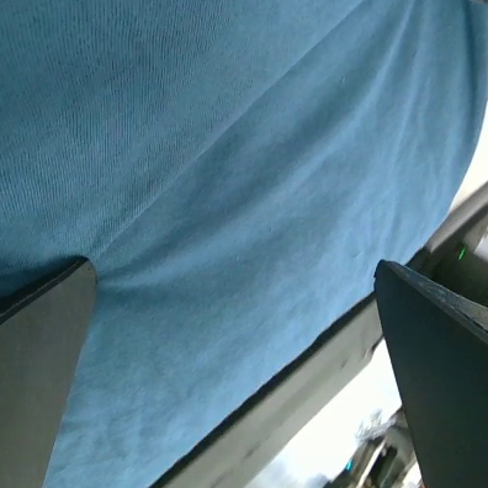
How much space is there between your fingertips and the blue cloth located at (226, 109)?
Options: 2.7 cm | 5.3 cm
5.3 cm

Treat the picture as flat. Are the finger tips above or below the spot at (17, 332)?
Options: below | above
above

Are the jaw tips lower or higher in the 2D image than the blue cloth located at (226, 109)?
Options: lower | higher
lower

